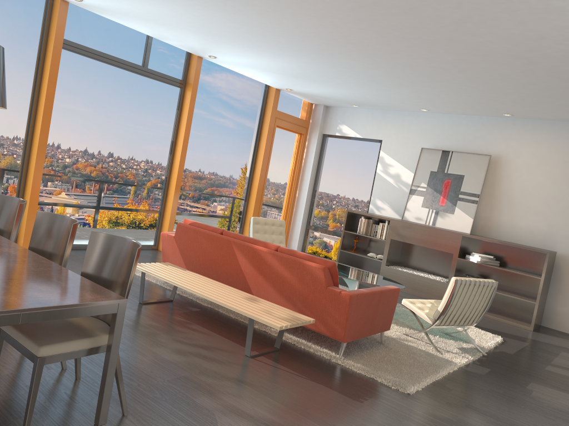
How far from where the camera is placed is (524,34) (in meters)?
4.38

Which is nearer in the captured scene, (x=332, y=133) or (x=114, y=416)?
(x=114, y=416)

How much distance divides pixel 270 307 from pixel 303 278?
0.39 m

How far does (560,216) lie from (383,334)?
14.0 ft

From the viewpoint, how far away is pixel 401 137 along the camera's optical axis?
30.1ft

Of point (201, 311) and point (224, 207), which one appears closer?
point (201, 311)

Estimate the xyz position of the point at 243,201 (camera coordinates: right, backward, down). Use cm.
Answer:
(-79, -940, -15)

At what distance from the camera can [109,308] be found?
2.54 meters

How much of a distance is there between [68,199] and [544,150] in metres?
7.11

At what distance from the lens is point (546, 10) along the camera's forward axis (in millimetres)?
3829

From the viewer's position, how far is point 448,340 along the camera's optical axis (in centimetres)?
554

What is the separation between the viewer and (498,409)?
12.9 feet

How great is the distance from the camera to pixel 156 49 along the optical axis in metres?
7.34

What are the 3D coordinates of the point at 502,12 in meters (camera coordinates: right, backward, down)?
(1.77, -4.01, -1.60)

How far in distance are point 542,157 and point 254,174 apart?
16.1 ft

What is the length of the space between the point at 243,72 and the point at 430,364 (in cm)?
568

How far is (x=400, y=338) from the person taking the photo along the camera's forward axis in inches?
209

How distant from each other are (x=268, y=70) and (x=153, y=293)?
413 centimetres

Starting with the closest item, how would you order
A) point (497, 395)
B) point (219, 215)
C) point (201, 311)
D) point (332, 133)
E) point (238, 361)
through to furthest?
point (238, 361) < point (497, 395) < point (201, 311) < point (219, 215) < point (332, 133)

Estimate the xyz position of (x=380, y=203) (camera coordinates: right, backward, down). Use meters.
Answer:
(1.83, -9.35, -0.09)

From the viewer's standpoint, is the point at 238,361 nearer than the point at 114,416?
No

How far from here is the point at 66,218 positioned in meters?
3.41

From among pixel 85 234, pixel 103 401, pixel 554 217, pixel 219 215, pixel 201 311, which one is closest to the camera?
pixel 103 401
